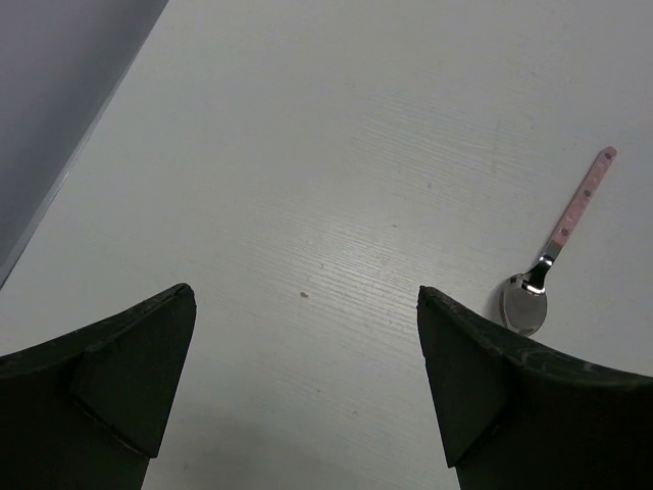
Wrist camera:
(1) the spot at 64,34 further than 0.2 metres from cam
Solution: yes
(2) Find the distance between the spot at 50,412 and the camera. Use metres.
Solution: 0.071 metres
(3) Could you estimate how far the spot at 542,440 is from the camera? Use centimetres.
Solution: 6.5 centimetres
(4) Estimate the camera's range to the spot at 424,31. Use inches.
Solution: 16.2 inches
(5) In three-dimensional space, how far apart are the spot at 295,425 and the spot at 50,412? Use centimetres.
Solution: 27.7 centimetres
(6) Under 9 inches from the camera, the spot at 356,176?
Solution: no
